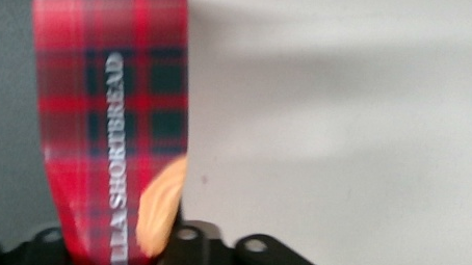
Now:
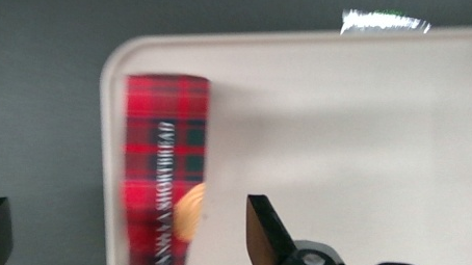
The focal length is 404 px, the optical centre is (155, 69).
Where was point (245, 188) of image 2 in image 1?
[259, 140]
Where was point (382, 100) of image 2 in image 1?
[453, 12]
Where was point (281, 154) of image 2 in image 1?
[308, 92]
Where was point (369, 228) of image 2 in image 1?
[429, 187]
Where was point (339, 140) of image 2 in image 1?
[390, 71]
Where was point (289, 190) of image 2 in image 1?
[319, 141]
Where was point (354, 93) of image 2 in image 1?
[413, 3]
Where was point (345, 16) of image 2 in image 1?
out of view
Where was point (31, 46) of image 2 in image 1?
out of view
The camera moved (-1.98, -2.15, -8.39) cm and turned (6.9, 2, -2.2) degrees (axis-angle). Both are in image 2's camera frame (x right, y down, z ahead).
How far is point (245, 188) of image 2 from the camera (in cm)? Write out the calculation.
In image 1: (259, 140)
Lens distortion: small
Without the rotation = (259, 140) rotated by (-6.9, -2, 2.2) degrees = (243, 194)
Shift in y = 194 − 188 = 6 px, too small to triangulate
Depth ≈ 29.7 cm
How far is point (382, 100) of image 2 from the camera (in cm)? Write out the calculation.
In image 1: (453, 12)
Lens distortion: small
Without the rotation = (453, 12) rotated by (-6.9, -2, 2.2) degrees = (431, 73)
Shift in x = 431 − 382 = 49 px
Pixels from centre = 431 − 155 = 276 px
Depth = (focal length × move right − pixels from centre × move ahead) ÷ shift = (404 × (-1.98) − 276 × (-8.39)) ÷ 49 = (-799.92 − (-2315.64)) ÷ 49 = 1515.72 ÷ 49 = 30.9 cm
